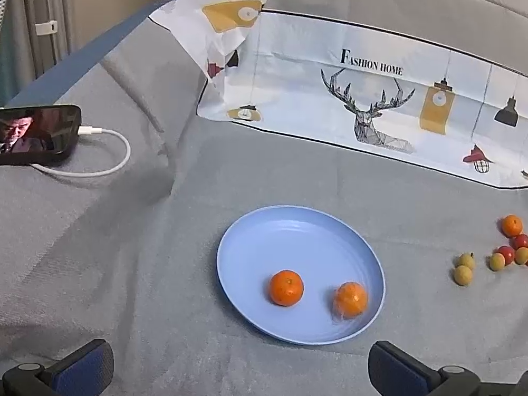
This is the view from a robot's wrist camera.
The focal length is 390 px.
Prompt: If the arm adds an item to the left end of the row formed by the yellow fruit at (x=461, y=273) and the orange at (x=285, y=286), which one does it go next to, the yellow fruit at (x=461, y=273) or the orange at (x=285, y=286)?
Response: The orange

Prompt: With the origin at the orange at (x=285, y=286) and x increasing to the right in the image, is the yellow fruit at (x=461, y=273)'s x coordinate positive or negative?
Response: Positive

